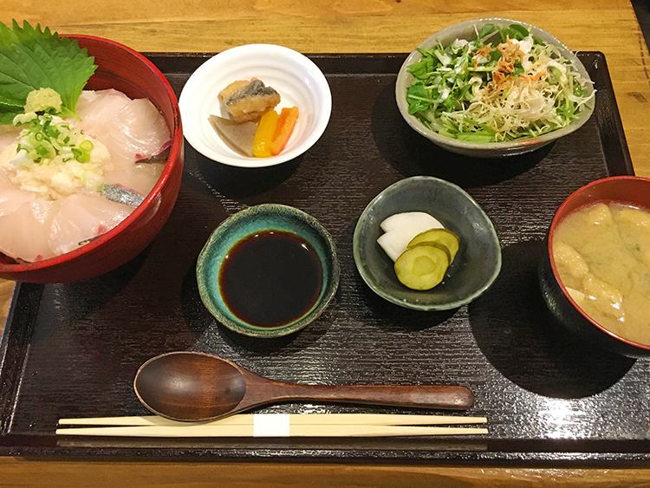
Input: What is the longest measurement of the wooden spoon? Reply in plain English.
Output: Looks like 18.1 cm.
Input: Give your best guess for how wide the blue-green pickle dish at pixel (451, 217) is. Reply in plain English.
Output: That'd be about 8.7 cm.
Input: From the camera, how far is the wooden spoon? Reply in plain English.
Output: Around 28.6 cm.
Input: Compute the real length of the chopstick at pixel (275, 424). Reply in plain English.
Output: It's 22.7 cm long.
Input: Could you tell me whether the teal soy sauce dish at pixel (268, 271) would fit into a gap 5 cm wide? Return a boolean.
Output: False
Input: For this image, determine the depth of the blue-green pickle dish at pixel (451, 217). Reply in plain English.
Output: It's 32.6 cm away.
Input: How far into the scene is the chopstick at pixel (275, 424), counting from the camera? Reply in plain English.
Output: About 28.3 cm.
